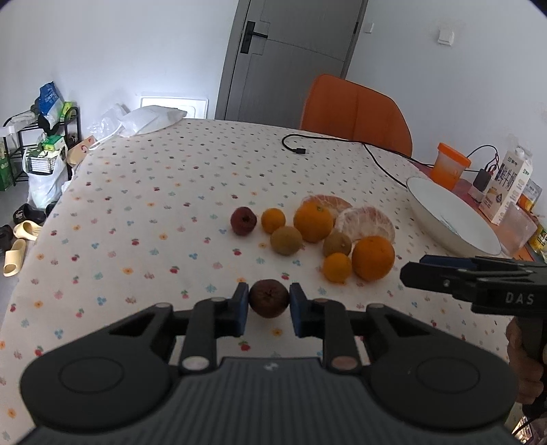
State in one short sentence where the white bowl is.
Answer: The white bowl is on the right side of the table, behind the black gripper part at the right edge.
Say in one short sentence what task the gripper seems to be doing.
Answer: The gripper seems to be picking up or placing a small dark round fruit at the table.
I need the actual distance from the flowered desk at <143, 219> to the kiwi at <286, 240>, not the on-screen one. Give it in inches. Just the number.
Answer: 5.4
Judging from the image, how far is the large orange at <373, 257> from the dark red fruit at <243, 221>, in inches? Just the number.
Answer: 4.8
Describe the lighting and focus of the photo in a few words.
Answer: Brightly lit and mostly sharp.
